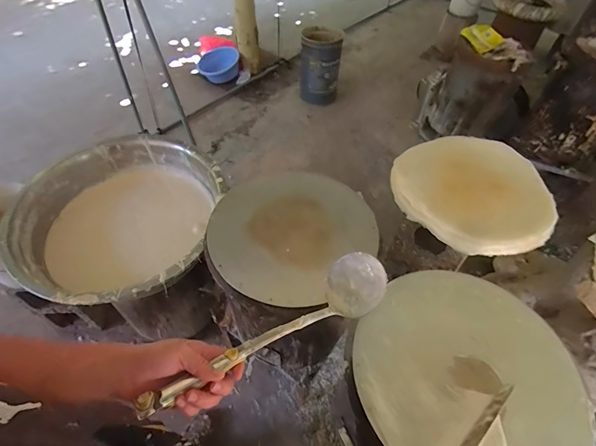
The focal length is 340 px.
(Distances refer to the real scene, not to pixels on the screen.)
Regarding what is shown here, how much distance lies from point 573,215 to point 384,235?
44.59 inches

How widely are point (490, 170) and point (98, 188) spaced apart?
1129 mm

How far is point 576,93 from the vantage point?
1.662 meters

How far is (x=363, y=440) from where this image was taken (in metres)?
0.564

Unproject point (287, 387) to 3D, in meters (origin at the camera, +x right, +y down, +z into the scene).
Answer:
(-0.040, 0.643, 1.344)

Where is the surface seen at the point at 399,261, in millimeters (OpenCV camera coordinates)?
(316, 122, 1080)

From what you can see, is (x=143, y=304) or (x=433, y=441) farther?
(x=143, y=304)

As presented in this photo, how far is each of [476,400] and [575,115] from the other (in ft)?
5.834

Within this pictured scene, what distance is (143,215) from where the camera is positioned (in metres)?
1.046

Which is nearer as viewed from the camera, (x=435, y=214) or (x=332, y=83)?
(x=435, y=214)

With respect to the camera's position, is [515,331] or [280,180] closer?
[515,331]

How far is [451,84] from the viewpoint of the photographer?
2.028 m

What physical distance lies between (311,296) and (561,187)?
2.268 m

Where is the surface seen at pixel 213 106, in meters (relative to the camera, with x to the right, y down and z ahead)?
(-0.633, -0.874, 2.588)

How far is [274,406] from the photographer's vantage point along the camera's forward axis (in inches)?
50.94

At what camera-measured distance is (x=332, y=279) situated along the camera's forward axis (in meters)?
0.536

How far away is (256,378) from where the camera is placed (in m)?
1.390

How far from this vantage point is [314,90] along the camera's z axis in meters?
2.586

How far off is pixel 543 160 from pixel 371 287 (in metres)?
1.965

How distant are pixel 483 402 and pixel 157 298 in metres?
0.939

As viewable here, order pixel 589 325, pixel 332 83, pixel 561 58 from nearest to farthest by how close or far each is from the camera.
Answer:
pixel 589 325 < pixel 561 58 < pixel 332 83

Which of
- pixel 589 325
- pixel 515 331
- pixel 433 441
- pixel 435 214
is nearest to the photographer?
pixel 433 441

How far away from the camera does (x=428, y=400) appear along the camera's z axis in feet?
1.855
